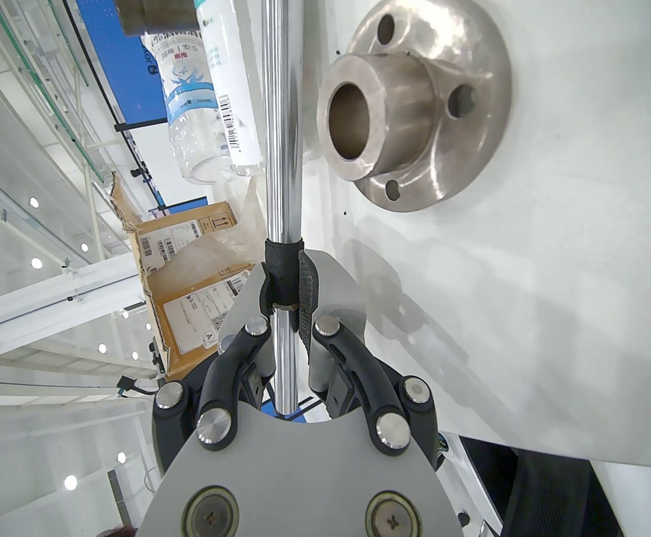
Pick the nearer of the spot at (199, 196) and the spot at (210, 220).
=> the spot at (210, 220)
Pick the nearer of the spot at (224, 304) and the spot at (173, 126).
=> the spot at (173, 126)
Pick the nearer of the spot at (187, 153) and the spot at (154, 140).
=> the spot at (187, 153)
Distance of the spot at (119, 30) from the lens? Roughly is fine.
=> 1.91 metres
